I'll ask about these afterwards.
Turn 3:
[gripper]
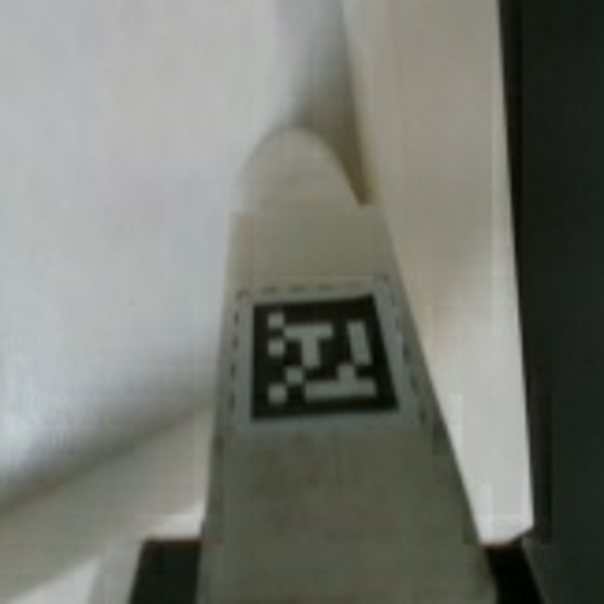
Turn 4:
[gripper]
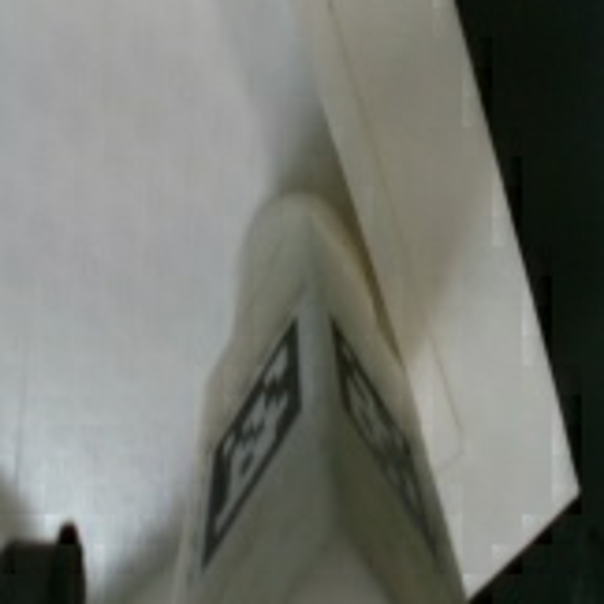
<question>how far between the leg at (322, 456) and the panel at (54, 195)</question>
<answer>9.8 centimeters</answer>
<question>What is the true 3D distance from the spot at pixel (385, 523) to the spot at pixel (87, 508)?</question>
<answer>11.0 centimeters</answer>
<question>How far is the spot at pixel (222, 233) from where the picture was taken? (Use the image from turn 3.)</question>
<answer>14.9 centimeters</answer>
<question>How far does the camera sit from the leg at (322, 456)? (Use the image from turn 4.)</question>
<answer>7.0 centimeters</answer>
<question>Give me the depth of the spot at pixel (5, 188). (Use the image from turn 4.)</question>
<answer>14.1 centimeters</answer>
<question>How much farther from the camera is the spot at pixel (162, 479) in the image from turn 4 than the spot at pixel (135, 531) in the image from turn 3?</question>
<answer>2.3 centimeters</answer>
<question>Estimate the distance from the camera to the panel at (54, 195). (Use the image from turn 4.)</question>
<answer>14.2 centimeters</answer>
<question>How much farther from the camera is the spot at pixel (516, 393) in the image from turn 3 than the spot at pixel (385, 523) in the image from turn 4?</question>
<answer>6.7 centimeters</answer>
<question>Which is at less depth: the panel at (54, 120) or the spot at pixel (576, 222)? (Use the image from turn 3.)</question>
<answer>The panel at (54, 120)</answer>
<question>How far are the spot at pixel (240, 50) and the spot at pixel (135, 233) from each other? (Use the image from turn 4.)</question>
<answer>3.6 centimeters</answer>
